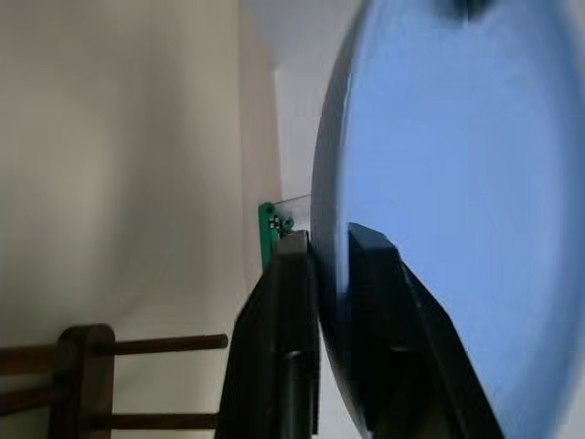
From the lens, pixel (366,38) is about 0.077 m away.
Pixel (497,225) lies at roughly 0.167 m from the camera.
Seen from the camera, pixel (512,43) lies at a depth of 0.159 m.
Of pixel (352,270) and pixel (420,154), the one farther from the camera is pixel (420,154).
Measured from the camera, pixel (115,337) is 0.239 m away.
The picture puts pixel (465,60) at a depth of 0.144 m.
